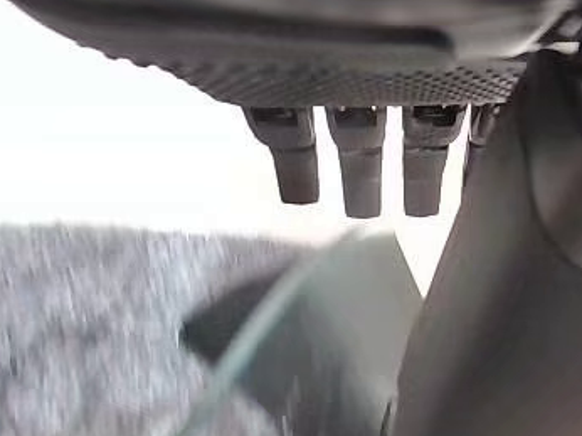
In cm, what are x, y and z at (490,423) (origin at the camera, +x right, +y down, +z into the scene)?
(3.0, 3.1, 7.2)

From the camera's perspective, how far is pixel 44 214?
1.738ft

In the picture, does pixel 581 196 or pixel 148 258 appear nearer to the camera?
pixel 581 196

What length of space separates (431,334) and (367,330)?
16.0 centimetres

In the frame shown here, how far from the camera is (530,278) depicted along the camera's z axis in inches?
2.34

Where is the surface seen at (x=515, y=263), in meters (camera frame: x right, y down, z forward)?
(0.028, 0.006, 0.061)

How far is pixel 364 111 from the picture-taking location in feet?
0.420

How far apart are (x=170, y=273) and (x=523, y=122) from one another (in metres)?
0.553

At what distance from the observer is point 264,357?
0.798ft

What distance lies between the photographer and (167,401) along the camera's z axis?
569mm

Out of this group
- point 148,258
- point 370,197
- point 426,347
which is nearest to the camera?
point 426,347

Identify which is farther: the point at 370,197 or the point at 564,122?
the point at 370,197

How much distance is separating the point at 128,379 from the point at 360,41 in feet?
1.799

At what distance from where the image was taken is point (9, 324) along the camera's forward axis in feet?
1.663

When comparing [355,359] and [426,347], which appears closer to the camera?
[426,347]

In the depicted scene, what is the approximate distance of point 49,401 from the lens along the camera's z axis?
516mm

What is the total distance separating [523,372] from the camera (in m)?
0.065

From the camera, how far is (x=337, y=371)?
0.738 ft

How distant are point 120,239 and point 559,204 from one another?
54.3 centimetres

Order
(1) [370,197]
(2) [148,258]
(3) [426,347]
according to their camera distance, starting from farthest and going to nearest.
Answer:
(2) [148,258], (1) [370,197], (3) [426,347]

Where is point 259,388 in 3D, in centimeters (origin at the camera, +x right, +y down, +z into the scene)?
(-1.4, 7.9, 24.2)

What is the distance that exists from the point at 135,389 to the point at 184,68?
0.533m
